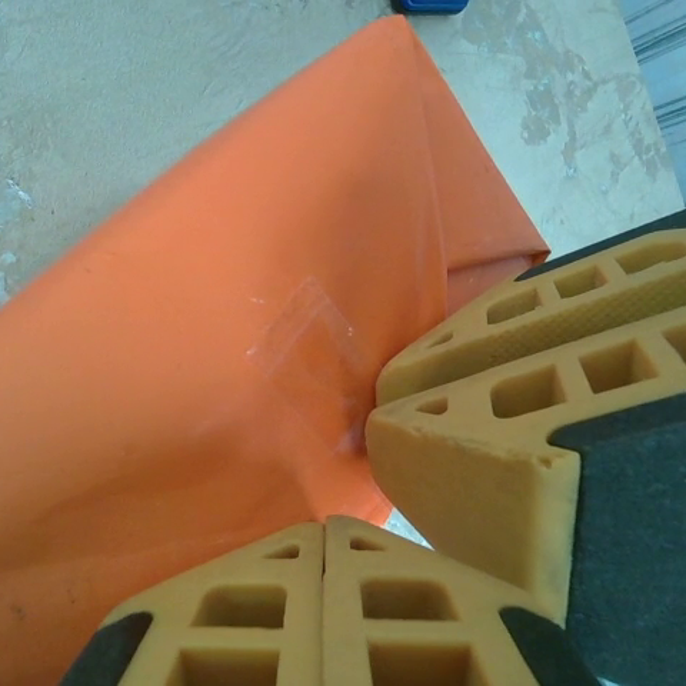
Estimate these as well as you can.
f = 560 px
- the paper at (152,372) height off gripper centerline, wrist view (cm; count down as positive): -3.3
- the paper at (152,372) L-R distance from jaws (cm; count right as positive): -2.5
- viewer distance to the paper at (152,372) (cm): 8.0
